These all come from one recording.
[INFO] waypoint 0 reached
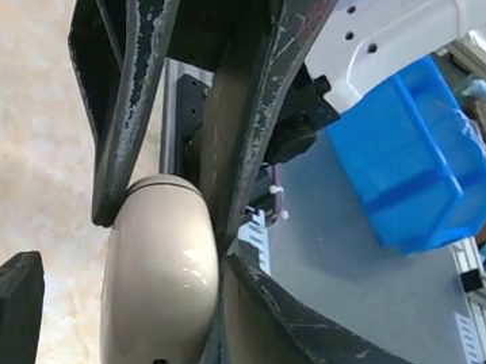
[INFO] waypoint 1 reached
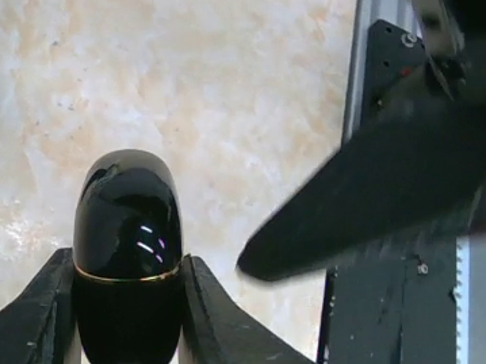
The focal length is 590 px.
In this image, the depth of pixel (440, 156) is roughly 15.9 cm.
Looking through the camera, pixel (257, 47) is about 50.7 cm away.
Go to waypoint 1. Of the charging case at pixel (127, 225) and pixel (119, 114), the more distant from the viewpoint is pixel (119, 114).
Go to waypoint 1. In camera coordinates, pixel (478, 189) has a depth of 14.5 cm.
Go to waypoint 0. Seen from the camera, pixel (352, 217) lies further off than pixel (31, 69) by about 26.6 cm.
